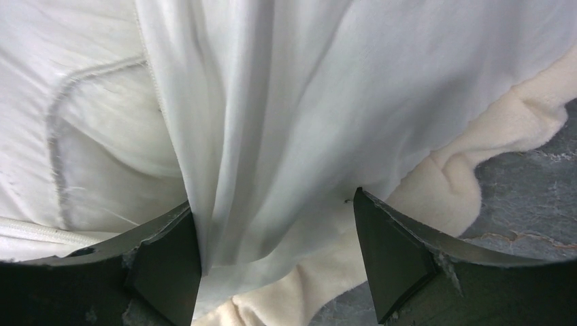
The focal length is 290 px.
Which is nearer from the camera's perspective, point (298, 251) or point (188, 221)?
point (188, 221)

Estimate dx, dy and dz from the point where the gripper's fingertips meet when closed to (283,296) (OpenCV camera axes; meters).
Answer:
(-0.001, 0.059, 0.018)

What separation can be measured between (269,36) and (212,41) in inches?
0.81

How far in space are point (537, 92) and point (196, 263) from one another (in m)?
0.18

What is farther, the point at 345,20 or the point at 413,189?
the point at 413,189

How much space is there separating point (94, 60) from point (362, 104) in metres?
0.11

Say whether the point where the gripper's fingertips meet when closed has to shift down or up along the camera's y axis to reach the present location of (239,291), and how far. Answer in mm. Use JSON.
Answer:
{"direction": "down", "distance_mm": 50}

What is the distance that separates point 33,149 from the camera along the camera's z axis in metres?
0.13

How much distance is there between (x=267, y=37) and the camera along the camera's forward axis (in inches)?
4.15

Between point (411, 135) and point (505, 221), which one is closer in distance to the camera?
point (411, 135)

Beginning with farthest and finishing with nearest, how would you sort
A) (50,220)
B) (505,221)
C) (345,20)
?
1. (505,221)
2. (50,220)
3. (345,20)

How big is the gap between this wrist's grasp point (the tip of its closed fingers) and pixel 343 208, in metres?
0.03

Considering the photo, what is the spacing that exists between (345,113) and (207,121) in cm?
5.5

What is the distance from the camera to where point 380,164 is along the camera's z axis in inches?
5.64

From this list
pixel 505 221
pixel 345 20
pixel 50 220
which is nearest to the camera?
pixel 345 20

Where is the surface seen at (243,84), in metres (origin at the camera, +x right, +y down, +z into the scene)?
(-0.016, -0.029, 0.108)

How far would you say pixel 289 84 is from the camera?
11.6 centimetres

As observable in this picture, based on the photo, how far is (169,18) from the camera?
102 mm

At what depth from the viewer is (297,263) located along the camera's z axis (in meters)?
0.16

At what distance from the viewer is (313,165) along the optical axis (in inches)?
4.98

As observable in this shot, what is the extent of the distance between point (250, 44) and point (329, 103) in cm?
3.9

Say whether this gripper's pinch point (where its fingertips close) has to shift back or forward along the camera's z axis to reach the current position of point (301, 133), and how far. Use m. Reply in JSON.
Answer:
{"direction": "back", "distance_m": 0.026}

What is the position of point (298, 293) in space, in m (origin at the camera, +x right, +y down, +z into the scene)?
(0.006, 0.074, 0.168)

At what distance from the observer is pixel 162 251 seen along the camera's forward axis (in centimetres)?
8.8

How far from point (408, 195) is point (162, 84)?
0.437 feet

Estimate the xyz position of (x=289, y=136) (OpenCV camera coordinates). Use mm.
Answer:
(1, -11, 124)

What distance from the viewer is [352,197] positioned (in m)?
0.15
